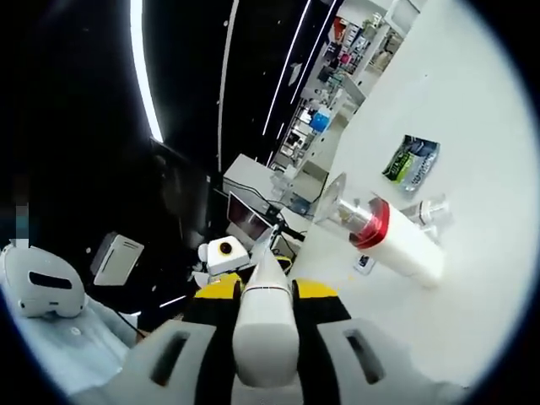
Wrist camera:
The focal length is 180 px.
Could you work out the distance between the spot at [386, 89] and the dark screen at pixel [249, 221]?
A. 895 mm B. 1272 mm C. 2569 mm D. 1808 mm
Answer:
A
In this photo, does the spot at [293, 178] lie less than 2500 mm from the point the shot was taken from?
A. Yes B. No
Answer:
B
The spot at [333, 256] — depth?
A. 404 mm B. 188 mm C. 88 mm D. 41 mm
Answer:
A
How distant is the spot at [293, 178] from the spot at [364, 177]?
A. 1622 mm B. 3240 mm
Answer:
B
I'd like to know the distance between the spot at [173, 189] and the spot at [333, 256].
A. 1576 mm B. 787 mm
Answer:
B
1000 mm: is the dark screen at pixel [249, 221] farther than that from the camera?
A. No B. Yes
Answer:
A
